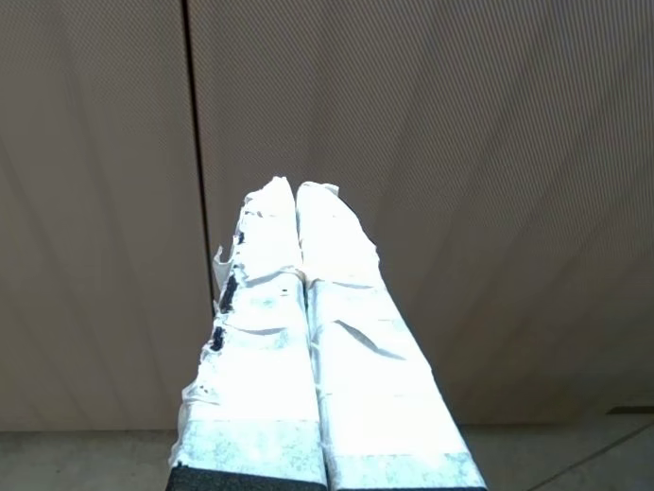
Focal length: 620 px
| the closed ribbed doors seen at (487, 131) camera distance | 12.1 inches |
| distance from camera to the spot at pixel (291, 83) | 10.6 inches |
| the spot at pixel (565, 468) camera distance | 29.6 inches |
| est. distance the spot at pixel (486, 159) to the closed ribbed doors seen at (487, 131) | 0.8 inches |
